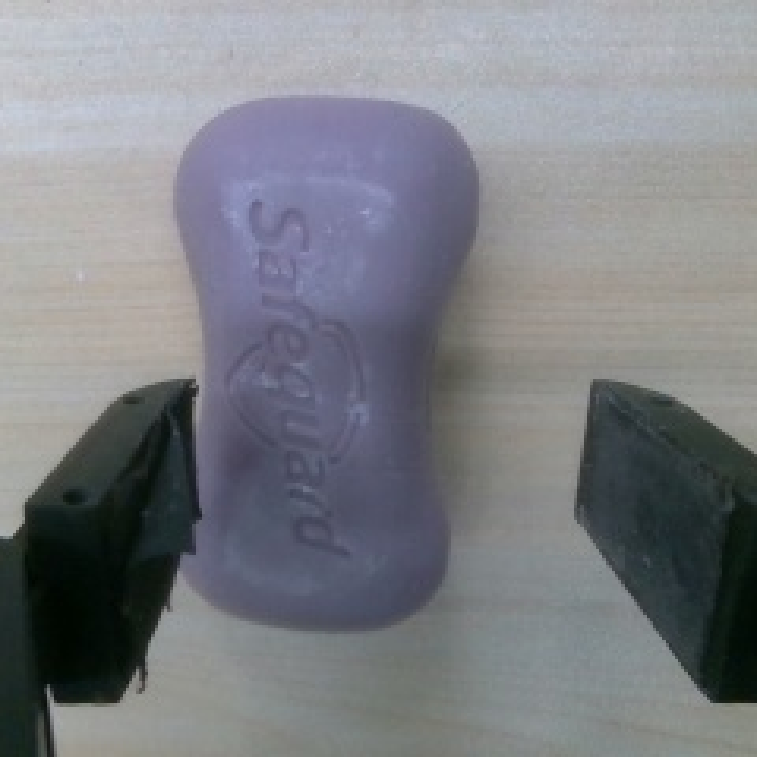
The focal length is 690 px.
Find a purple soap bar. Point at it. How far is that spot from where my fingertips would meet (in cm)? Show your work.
Where the fingertips would meet: pixel (380, 431), depth ≈ 11.2 cm
Purple soap bar: pixel (326, 181), depth ≈ 10.7 cm
Ahead = object depth - fingertip depth = 10.7 - 11.2 = -0.5 cm
Right of the fingertips ≈ -0.9 cm
Down from the fingertips ≈ -3.9 cm
Total distance = sqrt(ahead^2 + right^2 + down^2) = sqrt((-0.5)^2 + (-0.9)^2 + (-3.9)^2) = 4.0 cm
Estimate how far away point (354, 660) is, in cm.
15.2
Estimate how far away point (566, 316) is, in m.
0.13
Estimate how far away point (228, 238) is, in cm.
11.0
